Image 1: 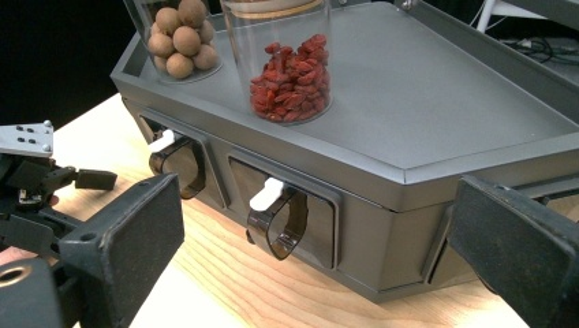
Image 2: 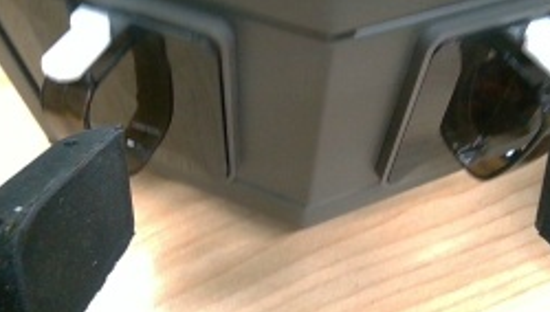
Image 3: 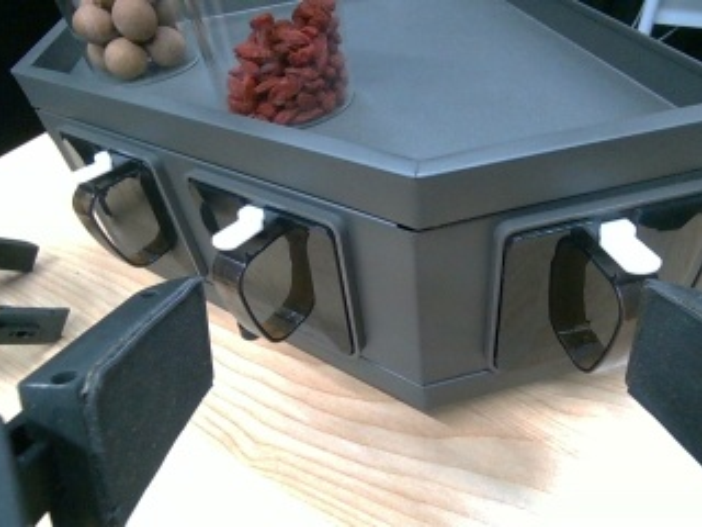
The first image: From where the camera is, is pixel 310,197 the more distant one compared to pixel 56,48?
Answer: nope
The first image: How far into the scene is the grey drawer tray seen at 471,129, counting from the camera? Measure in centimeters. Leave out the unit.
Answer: 18
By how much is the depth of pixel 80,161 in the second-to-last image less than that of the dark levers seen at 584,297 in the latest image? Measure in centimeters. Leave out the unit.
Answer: 10
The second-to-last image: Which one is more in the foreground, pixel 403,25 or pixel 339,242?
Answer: pixel 403,25
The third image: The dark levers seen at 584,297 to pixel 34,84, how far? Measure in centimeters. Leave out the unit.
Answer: 29
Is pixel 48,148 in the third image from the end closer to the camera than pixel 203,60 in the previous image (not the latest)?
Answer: nope
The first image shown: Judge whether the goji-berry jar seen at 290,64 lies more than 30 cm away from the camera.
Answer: nope
